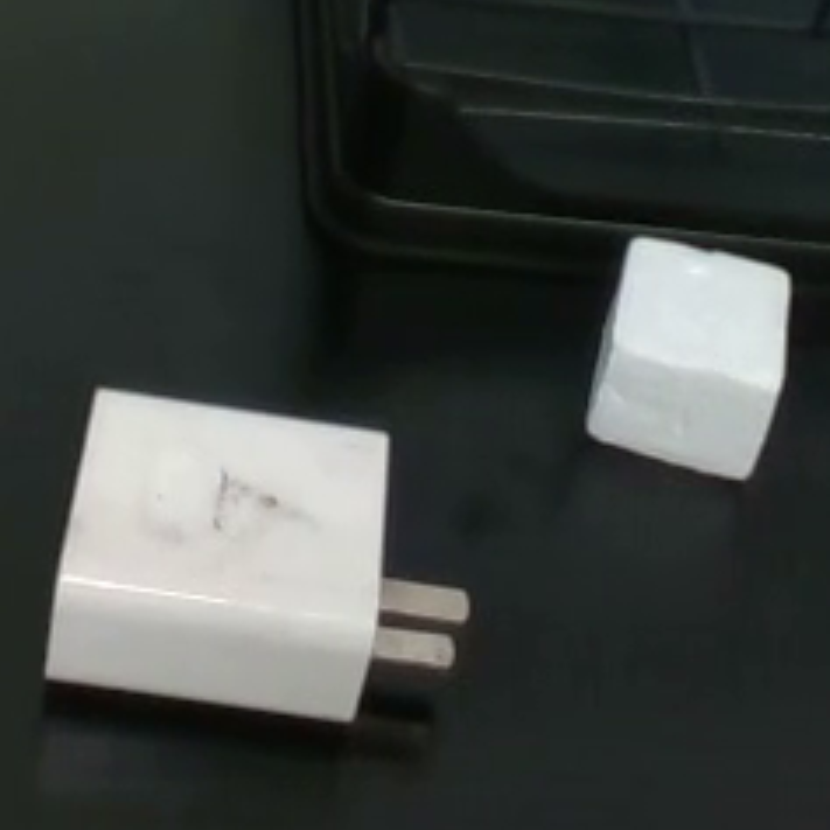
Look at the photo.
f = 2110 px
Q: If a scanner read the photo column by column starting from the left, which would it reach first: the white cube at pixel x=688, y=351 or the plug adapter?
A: the plug adapter
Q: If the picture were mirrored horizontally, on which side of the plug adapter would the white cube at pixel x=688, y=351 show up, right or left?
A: left
